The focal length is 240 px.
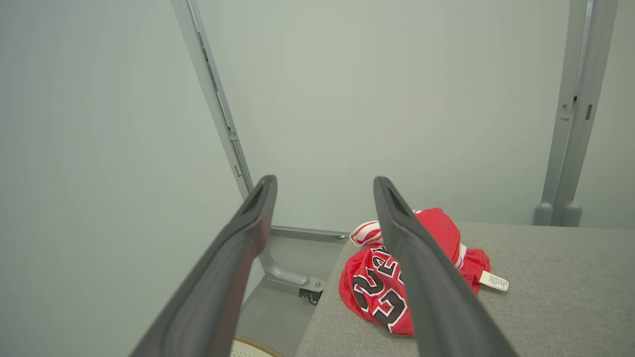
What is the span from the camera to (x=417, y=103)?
2.133 feet

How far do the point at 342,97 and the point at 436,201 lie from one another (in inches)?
16.92

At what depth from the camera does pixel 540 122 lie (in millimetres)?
561

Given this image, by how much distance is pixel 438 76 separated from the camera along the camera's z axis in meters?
0.604

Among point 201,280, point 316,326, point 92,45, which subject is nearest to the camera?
point 201,280

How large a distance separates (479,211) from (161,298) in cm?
84.8

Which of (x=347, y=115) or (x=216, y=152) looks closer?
(x=216, y=152)

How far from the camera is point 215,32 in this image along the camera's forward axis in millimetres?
789

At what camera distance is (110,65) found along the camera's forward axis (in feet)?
1.375

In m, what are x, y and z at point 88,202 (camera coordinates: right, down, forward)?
(-0.385, 0.055, 0.392)

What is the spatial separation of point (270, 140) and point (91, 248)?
592mm

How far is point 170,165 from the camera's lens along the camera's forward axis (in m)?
0.521

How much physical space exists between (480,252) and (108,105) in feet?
2.165

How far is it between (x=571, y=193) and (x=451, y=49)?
1.591 feet

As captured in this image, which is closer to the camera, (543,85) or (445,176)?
(543,85)

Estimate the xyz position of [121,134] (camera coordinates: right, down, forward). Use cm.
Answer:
(-36.2, -6.5, 43.7)

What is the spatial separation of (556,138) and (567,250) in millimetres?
361

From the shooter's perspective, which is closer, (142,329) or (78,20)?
(78,20)

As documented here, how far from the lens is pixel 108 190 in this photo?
41.8 centimetres

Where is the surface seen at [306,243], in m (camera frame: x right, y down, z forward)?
(-0.046, 0.310, 1.022)

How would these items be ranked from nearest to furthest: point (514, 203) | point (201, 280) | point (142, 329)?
point (201, 280), point (142, 329), point (514, 203)

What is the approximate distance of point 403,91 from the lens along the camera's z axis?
65.1 cm

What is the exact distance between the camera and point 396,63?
2.058ft
